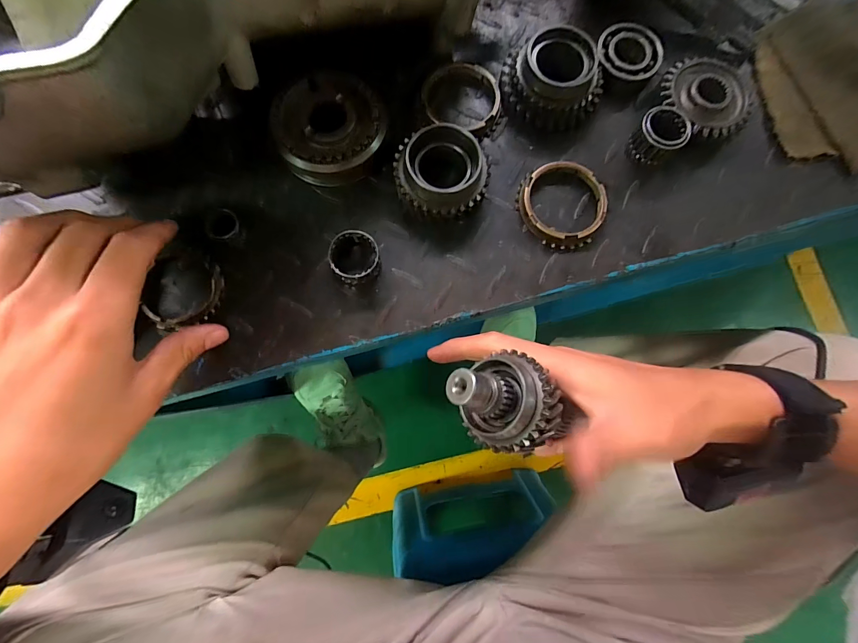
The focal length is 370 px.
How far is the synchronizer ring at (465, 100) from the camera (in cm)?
28.0
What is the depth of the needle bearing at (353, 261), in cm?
25.1
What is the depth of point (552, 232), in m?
0.264
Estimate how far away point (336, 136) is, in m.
0.253
